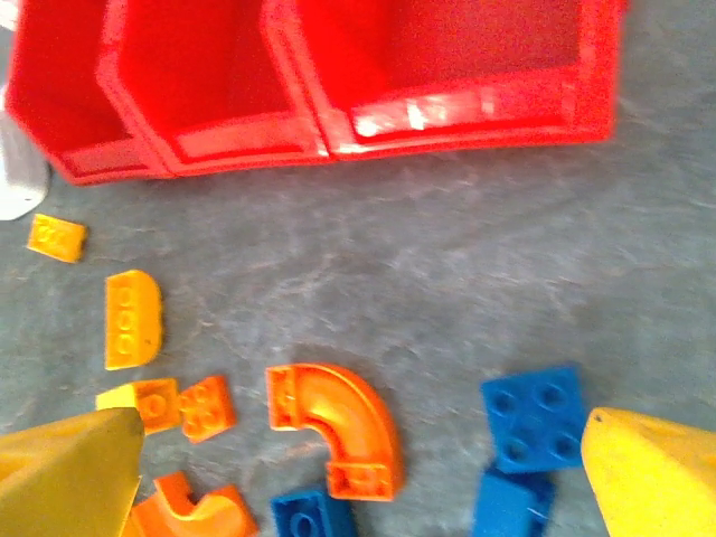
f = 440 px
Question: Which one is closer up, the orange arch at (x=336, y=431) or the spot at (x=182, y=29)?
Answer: The orange arch at (x=336, y=431).

